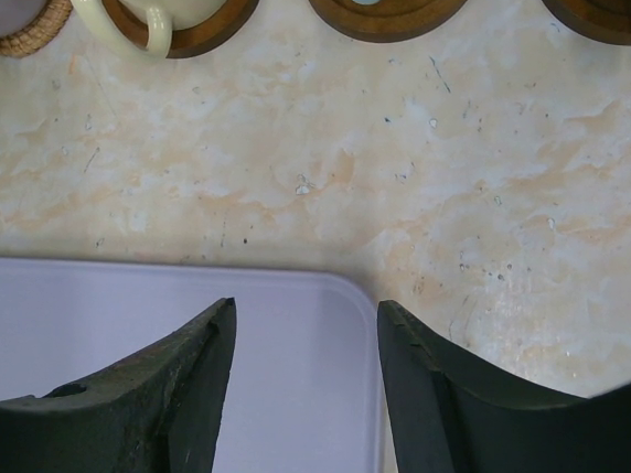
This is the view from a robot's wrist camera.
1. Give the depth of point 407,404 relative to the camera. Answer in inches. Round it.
4
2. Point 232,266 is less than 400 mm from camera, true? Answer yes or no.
yes
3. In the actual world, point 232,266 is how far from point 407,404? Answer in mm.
175
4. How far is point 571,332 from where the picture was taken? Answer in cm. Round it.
22
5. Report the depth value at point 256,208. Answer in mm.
262
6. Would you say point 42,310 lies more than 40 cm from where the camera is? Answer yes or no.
no
